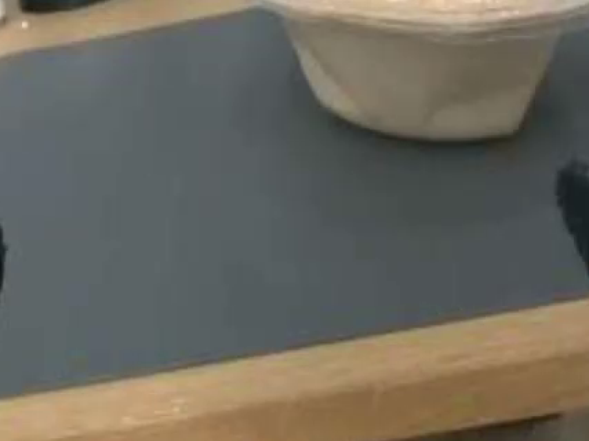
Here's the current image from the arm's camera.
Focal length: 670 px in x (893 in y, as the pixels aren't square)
Out of the surface at [466, 53] and the surface at [61, 160], which is closer in? Use a full sentence. Looking at the surface at [466, 53] and the surface at [61, 160], what sits nearer the lens is the surface at [466, 53].
Depth of the surface at [26, 269] from the viewer, in inches? Use a full sentence. The camera is separated from the surface at [26, 269] by 11.8 inches.
distance from the surface at [466, 53] to the surface at [426, 364], in inches? Use a full sentence. The surface at [466, 53] and the surface at [426, 364] are 4.6 inches apart.
